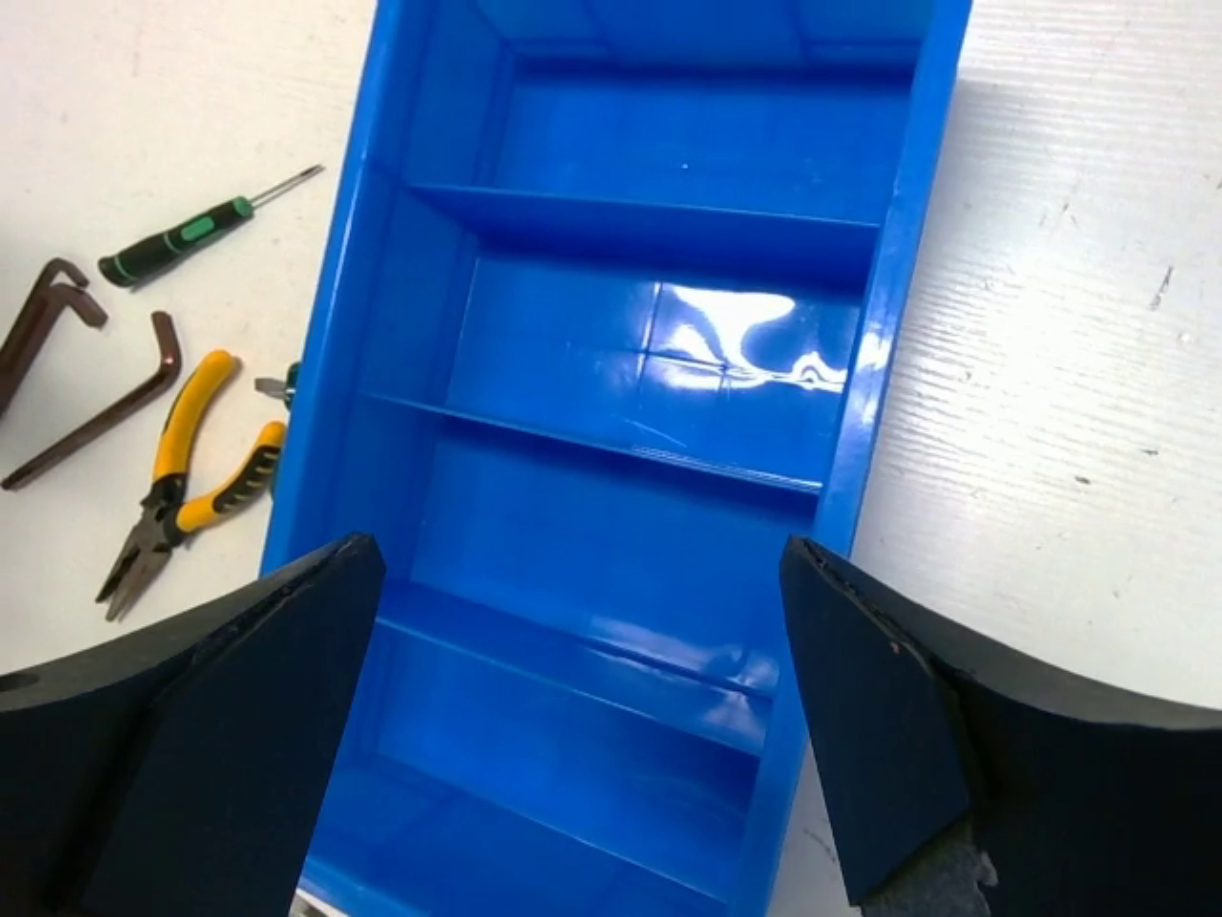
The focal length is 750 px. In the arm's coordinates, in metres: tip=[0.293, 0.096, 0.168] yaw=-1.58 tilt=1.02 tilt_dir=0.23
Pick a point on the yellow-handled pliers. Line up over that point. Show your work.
Yellow-handled pliers: pixel (172, 516)
Where the gripper would land: (739, 545)
Gap right in the picture ≈ -0.301 m
Gap up in the picture ≈ 0.012 m
Picture right, in the arm's axes = (cos(yaw), sin(yaw)) = (cos(-1.58), sin(-1.58)) = (-0.009, -1.000)
Picture up, in the arm's axes = (-sin(yaw), cos(yaw)) = (1.000, -0.009)
Move = gap right × picture right + gap up × picture up = -0.301 × (-0.009, -1.000) + 0.012 × (1.000, -0.009) = (0.015, 0.301) m
New position = tip + move = (0.293, 0.096) + (0.015, 0.301) = (0.308, 0.397) m
Length of the move = √(0.015² + 0.301²) = 0.301 m
Lined up before moving (within 0.02 m)? 0.301 ≥ 0.02, so no
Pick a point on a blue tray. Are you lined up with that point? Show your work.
Blue tray: pixel (625, 234)
Where the gripper would land: (739, 545)
Gap right in the picture ≈ -0.036 m
Gap up in the picture ≈ 0.120 m
Picture right, in the arm's axes = (cos(yaw), sin(yaw)) = (cos(-1.58), sin(-1.58)) = (-0.009, -1.000)
Picture up, in the arm's axes = (-sin(yaw), cos(yaw)) = (1.000, -0.009)
Move = gap right × picture right + gap up × picture up = -0.036 × (-0.009, -1.000) + 0.120 × (1.000, -0.009) = (0.120, 0.035) m
New position = tip + move = (0.293, 0.096) + (0.120, 0.035) = (0.413, 0.131) m
Length of the move = √(0.120² + 0.035²) = 0.125 m
Lined up (within 0.02 m)? 0.125 ≥ 0.02, so no
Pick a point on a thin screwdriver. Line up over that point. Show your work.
Thin screwdriver: pixel (163, 249)
Where the gripper would land: (739, 545)
Gap right in the picture ≈ -0.311 m
Gap up in the picture ≈ 0.158 m
Picture right, in the arm's axes = (cos(yaw), sin(yaw)) = (cos(-1.58), sin(-1.58)) = (-0.009, -1.000)
Picture up, in the arm's axes = (-sin(yaw), cos(yaw)) = (1.000, -0.009)
Move = gap right × picture right + gap up × picture up = -0.311 × (-0.009, -1.000) + 0.158 × (1.000, -0.009) = (0.161, 0.310) m
New position = tip + move = (0.293, 0.096) + (0.161, 0.310) = (0.454, 0.406) m
Length of the move = √(0.161² + 0.310²) = 0.349 m
Lined up before moving (within 0.02 m)? 0.349 ≥ 0.02, so no
